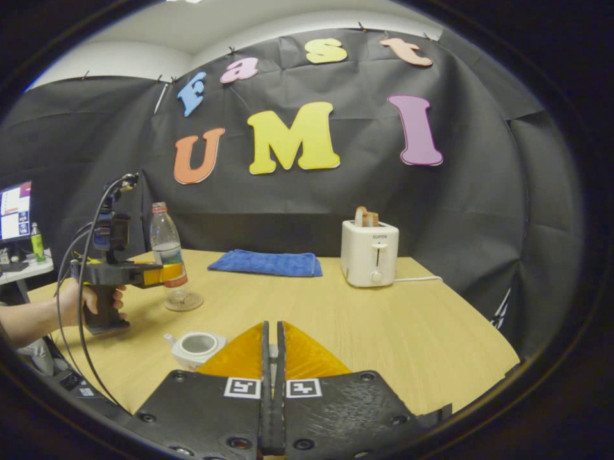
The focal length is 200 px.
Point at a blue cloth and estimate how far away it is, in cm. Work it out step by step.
Position in the image: (290, 265)
Opposite edges: (217, 260), (320, 265)
Apparent size = √((320 - 217)² + (265 - 260)²) = 103 px
Physical size ≈ 34.9 cm
Distance from the camera = focal length × physical size / apparent size = 200 × 34.9 / 103 = 67.8 cm
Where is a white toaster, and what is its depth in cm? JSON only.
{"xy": [369, 242], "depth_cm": 43.7}
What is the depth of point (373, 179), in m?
0.60
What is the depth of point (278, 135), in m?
0.72
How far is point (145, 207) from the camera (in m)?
1.04
